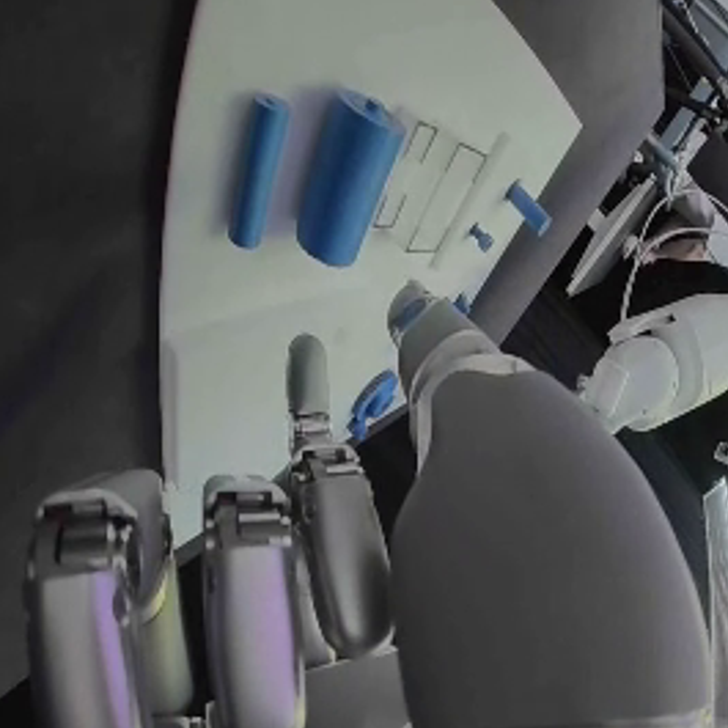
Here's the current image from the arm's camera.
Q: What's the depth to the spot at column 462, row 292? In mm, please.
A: 408 millimeters
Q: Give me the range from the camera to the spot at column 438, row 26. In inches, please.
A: 6.2 inches
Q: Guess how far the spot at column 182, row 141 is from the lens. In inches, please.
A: 4.7 inches
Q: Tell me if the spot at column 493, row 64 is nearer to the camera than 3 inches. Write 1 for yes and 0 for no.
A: 0
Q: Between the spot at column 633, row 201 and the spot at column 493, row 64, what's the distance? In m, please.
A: 1.766 meters
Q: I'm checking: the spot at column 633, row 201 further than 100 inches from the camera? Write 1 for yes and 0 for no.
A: 0
